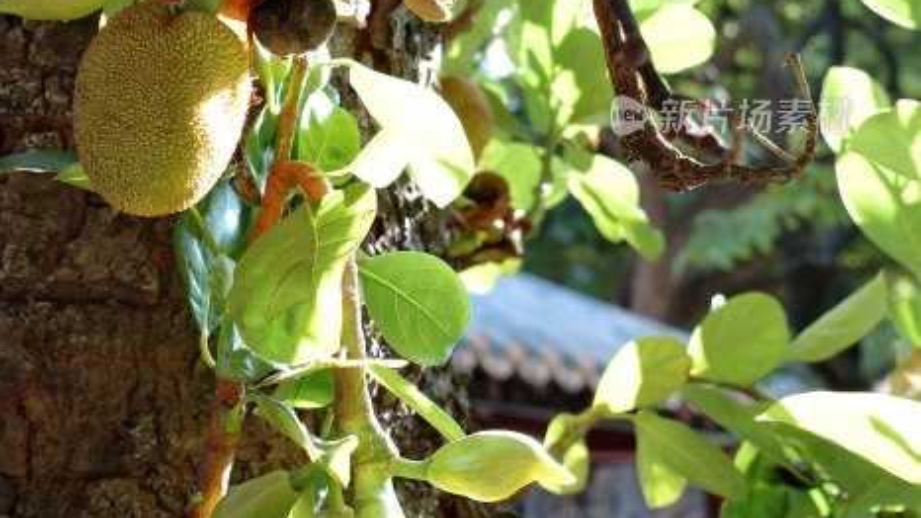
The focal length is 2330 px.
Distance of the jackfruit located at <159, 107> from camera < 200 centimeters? yes
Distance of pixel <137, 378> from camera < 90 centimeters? no
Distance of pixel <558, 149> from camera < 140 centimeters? no
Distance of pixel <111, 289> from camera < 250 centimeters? yes
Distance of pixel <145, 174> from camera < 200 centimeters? yes
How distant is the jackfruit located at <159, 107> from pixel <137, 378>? 35.4 centimeters
